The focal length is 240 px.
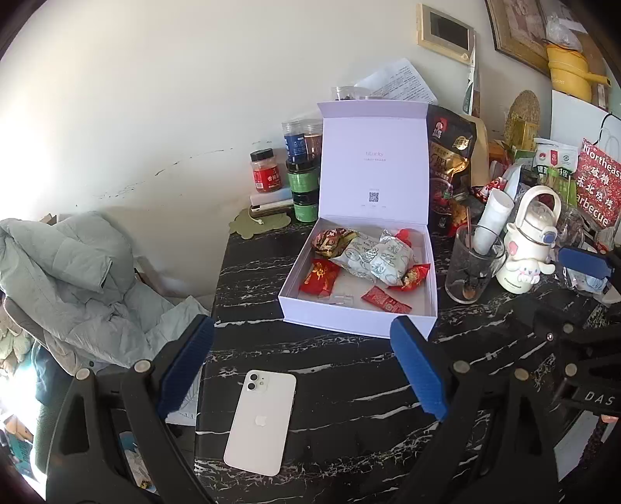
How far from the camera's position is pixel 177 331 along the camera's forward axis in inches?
24.60

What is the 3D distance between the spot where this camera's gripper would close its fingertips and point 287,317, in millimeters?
242

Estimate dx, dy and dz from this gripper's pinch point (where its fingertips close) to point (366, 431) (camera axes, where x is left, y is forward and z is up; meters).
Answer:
(-0.076, 0.082, -0.181)

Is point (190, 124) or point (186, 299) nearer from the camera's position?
point (190, 124)

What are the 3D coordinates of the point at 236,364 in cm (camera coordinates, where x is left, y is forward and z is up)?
(9.6, 31.0, -17.0)

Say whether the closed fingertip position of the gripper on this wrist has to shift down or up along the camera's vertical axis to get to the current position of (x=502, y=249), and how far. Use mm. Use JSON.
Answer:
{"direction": "up", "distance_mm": 33}

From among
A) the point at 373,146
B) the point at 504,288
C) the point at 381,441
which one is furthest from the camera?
the point at 373,146

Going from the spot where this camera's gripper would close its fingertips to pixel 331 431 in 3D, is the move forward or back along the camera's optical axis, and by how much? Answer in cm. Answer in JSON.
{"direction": "forward", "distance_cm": 8.9}

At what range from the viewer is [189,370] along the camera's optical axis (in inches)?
3.12

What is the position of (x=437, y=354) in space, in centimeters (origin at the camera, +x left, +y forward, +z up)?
(-5.2, 7.5, -4.1)

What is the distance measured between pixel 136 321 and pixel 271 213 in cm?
58.3

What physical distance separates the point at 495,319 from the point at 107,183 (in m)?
1.065

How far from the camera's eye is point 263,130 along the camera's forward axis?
570 millimetres

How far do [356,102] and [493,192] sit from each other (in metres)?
0.324

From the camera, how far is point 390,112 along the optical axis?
1.328ft

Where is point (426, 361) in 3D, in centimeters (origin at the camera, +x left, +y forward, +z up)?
(-4.6, 7.2, -4.2)

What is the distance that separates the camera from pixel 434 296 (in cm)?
29.5

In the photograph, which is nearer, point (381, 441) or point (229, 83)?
point (381, 441)

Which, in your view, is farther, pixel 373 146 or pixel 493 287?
pixel 373 146

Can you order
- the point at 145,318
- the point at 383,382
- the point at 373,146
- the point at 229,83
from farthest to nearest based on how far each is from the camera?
the point at 145,318 → the point at 229,83 → the point at 373,146 → the point at 383,382

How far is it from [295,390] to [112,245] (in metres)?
0.727

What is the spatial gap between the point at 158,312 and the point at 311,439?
2.297ft

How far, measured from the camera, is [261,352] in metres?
0.326

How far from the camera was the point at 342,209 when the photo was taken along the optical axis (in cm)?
47.3

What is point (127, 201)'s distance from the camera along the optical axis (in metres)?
0.625

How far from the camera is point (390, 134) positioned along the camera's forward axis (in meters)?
0.424

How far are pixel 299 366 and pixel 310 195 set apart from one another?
37.3 centimetres
